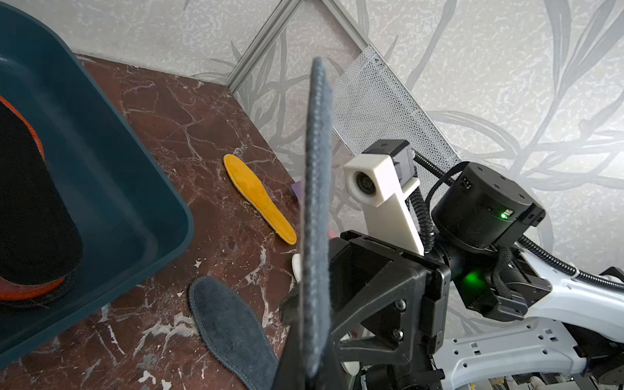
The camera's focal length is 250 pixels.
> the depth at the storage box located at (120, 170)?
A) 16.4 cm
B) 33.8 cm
B)
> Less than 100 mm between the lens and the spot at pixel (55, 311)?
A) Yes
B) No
B)
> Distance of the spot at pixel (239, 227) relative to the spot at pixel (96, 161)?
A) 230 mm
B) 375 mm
A)
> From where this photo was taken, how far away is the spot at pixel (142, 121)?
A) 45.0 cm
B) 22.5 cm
A)
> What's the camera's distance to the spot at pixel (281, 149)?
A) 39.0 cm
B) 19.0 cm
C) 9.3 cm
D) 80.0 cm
D)
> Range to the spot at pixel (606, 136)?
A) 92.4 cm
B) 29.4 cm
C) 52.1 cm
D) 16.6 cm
C)
